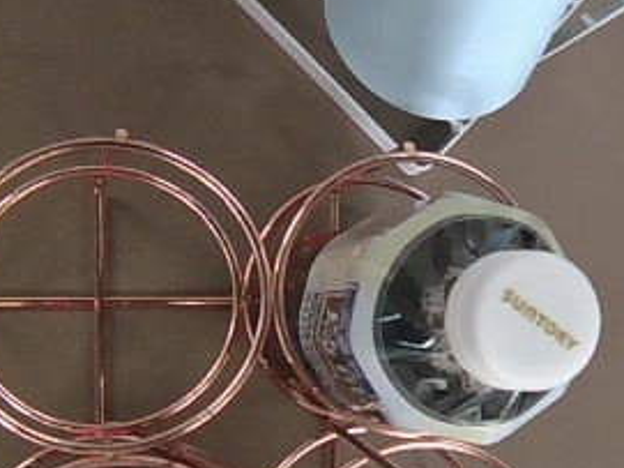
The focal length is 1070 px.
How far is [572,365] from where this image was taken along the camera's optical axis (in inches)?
9.02

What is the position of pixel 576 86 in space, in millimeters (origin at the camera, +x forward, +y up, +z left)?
(469, 66, -117)

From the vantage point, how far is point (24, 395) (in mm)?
410

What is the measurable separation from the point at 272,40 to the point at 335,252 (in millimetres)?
158

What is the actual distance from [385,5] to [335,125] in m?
0.12

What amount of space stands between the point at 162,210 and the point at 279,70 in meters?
0.07

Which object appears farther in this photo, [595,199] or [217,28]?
[595,199]

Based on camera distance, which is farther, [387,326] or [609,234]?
[609,234]

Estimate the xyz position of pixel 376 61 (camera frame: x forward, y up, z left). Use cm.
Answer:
(34.7, 5.5, -2.1)

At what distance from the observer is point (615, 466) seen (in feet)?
1.50

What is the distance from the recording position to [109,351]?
0.42m

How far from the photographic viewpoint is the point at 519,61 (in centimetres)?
33.7

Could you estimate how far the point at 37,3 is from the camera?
42.4cm

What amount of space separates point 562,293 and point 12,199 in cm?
20.0

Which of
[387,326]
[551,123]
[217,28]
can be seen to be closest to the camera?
[387,326]

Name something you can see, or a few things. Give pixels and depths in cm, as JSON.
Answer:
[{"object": "tea", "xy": [523, 319], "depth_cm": 22.8}, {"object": "basket", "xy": [97, 296], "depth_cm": 41.8}]

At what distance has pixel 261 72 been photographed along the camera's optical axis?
0.44 m

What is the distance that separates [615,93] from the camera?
0.47 metres
